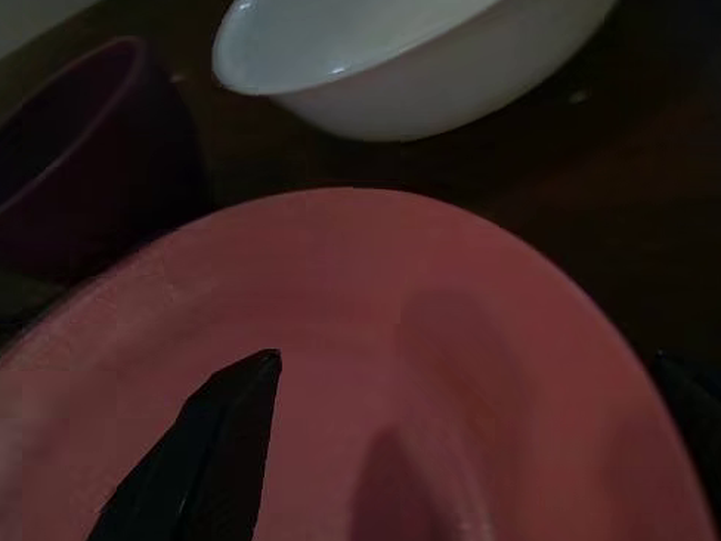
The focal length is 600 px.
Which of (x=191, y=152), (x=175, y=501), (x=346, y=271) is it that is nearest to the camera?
(x=175, y=501)

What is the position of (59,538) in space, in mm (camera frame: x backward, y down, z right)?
(-173, 77, -86)

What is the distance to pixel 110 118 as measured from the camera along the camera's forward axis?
0.598 ft

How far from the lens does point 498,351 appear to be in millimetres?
116

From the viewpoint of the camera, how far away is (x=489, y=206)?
6.83 inches

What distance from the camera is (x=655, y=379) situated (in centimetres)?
9.6

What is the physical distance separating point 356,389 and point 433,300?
2.7 centimetres

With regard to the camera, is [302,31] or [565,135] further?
[302,31]

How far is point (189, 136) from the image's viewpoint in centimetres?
21.4

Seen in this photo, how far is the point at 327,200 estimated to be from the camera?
0.513 feet

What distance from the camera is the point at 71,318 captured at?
191 millimetres

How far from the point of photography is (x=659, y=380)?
0.311ft

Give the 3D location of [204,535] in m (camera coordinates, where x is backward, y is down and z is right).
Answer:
(-0.073, 0.033, -0.019)

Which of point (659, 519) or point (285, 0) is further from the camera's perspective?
point (285, 0)

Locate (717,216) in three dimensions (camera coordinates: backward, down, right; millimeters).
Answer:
(-134, -13, 83)

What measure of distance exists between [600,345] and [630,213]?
0.063 m

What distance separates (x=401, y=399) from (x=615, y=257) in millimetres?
63

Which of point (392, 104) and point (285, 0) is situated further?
point (285, 0)

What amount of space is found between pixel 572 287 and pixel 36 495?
0.544 feet

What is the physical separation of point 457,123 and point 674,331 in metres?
0.094

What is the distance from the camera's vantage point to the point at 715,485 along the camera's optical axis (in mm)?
78

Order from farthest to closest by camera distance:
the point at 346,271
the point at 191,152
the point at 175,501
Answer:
the point at 191,152 > the point at 346,271 > the point at 175,501

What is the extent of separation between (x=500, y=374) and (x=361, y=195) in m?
0.059
